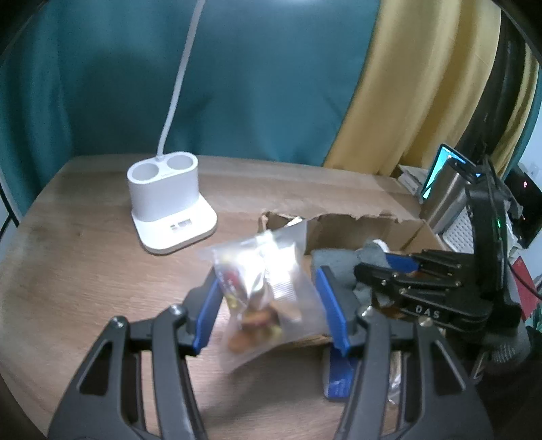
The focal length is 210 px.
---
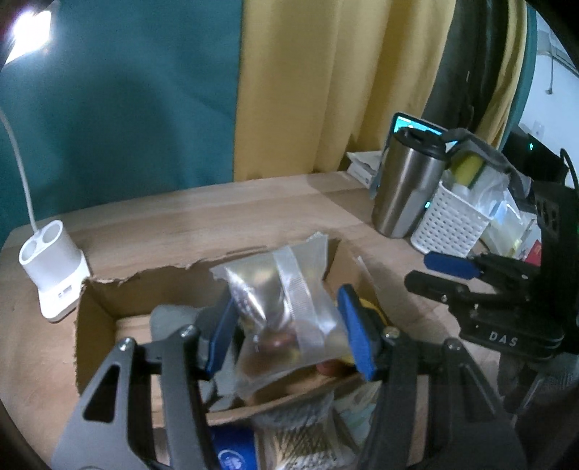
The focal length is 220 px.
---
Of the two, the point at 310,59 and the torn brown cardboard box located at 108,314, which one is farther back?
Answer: the point at 310,59
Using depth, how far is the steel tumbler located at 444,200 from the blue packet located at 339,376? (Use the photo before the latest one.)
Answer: 38.2 centimeters
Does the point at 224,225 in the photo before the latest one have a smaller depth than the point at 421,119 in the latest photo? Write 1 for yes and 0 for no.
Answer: 1
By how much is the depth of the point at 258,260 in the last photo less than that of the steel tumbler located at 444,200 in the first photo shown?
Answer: 19.9 centimeters
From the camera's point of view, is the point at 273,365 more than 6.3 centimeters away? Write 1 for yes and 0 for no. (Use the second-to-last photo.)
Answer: 1
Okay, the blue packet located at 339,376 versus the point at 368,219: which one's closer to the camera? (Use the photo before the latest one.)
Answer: the blue packet located at 339,376
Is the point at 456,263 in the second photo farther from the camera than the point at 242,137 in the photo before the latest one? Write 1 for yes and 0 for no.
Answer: 0
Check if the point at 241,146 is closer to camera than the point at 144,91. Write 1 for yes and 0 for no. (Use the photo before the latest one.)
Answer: 0
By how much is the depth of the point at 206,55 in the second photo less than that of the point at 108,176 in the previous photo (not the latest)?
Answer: 6.5 centimeters
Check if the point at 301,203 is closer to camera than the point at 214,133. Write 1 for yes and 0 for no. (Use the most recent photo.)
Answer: 0
